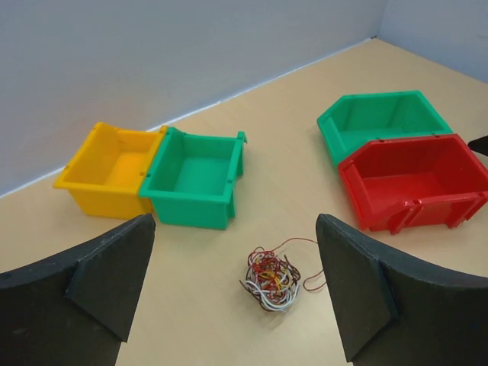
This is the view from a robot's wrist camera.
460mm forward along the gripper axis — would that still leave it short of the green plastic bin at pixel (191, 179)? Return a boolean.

False

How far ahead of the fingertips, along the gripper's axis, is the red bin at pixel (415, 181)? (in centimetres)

23.2cm.

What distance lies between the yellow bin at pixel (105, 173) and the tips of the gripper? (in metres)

0.412m.

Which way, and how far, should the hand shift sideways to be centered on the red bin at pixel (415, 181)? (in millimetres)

Right: 286mm.

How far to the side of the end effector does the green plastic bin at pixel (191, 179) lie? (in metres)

Left: 0.085m.

